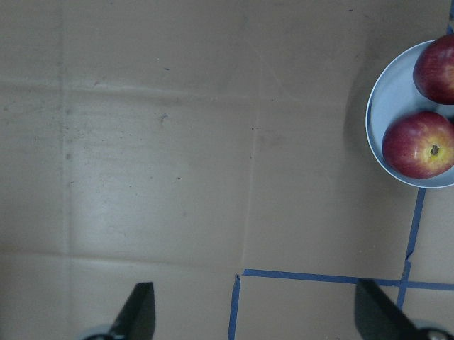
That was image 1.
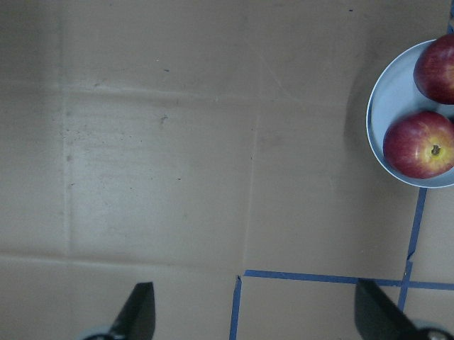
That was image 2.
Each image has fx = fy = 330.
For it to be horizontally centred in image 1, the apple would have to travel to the left.
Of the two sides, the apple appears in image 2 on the right.
